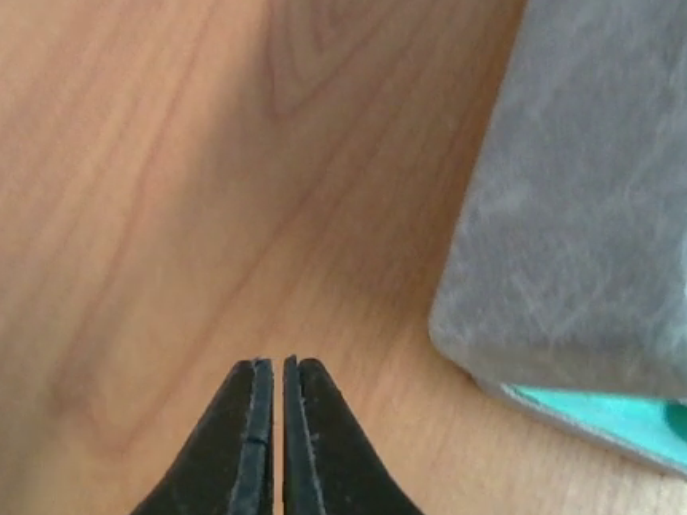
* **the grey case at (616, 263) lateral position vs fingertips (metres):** right 0.047
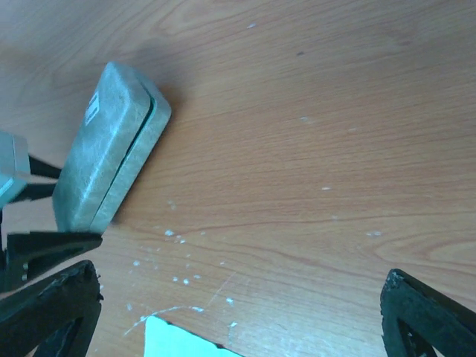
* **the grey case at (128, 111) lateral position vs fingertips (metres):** left 0.087
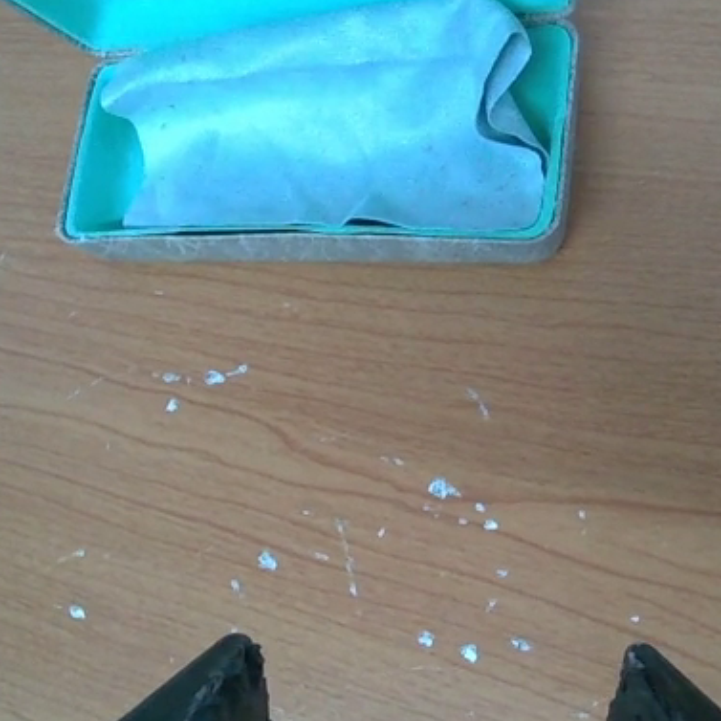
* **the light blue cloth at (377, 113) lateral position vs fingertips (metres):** left 0.019
